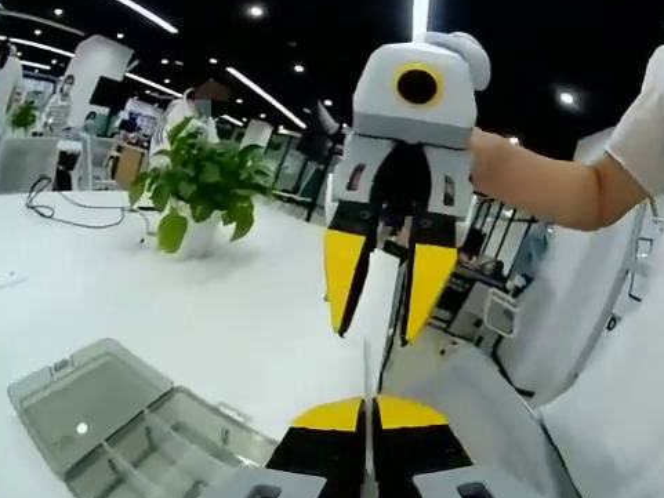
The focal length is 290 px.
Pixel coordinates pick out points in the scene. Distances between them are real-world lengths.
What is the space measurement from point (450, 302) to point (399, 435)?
309.5 cm

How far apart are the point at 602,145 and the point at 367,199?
3274 mm

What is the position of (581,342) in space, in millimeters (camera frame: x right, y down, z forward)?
(1733, 637, 1393)

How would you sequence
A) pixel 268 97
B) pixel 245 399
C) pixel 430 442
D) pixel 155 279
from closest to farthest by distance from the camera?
pixel 430 442 < pixel 245 399 < pixel 155 279 < pixel 268 97

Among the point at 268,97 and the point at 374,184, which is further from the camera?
the point at 268,97

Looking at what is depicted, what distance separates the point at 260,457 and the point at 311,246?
1057 mm

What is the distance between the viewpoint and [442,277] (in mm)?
125

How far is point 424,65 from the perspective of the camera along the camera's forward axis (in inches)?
5.22

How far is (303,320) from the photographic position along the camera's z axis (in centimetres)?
56.0

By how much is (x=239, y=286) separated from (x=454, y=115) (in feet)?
1.833

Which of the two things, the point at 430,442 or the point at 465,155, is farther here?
the point at 465,155

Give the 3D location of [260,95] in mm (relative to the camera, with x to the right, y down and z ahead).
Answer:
(-1431, -2918, 4897)

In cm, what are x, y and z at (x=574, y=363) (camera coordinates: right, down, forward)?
(166.6, 77.8, 137.0)

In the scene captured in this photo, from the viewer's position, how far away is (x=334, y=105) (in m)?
4.828

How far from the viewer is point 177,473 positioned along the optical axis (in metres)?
0.168

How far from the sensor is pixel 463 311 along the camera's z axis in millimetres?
2731

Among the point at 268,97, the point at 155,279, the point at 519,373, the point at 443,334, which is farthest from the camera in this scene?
the point at 268,97

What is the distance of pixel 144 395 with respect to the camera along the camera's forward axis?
0.700ft

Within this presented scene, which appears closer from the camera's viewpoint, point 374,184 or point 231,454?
point 374,184

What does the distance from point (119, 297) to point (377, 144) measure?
453mm

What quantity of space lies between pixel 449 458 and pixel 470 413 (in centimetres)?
22.1

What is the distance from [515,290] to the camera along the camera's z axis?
2397 mm

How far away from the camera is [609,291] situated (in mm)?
1289
